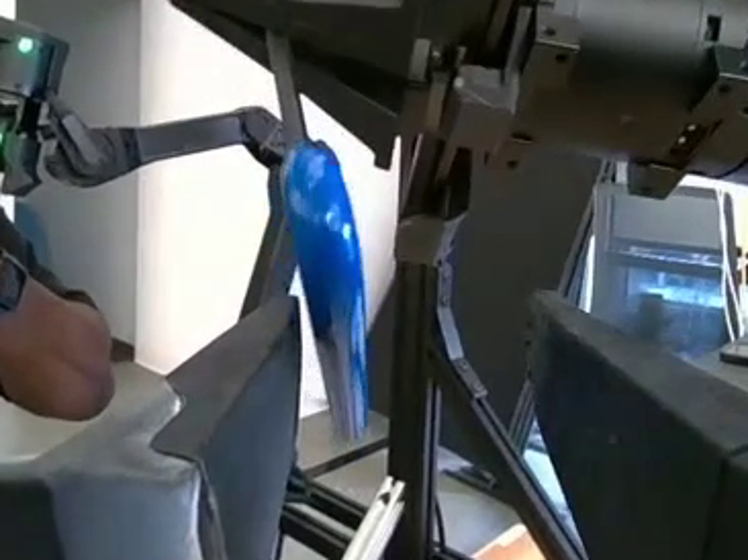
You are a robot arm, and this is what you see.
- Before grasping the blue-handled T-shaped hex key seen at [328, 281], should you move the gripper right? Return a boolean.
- false
